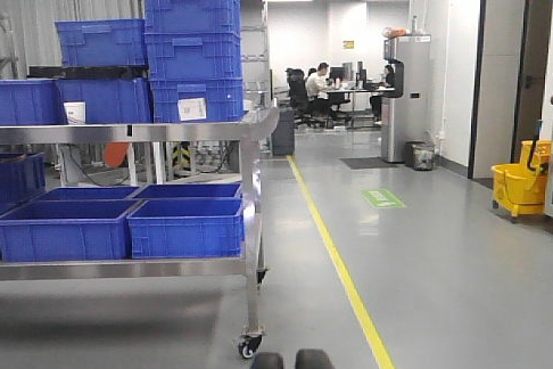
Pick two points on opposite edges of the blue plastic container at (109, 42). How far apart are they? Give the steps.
Actual span ≈ 27.3 cm
Opposite edges: (60, 44), (142, 41)
Span in the image = √((142 − 60)² + (44 − 41)²) = 82 px
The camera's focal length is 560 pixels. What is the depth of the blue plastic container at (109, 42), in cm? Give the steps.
Distance = focal length × actual span / span in the image = 560 × 27.3 / 82 = 186.4 cm
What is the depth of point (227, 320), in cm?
240.9
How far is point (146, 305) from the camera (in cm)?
258.7
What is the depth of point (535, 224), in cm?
377.4
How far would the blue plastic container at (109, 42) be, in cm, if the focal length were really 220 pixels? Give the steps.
Distance = focal length × actual span / span in the image = 220 × 27.3 / 82 = 73.2 cm
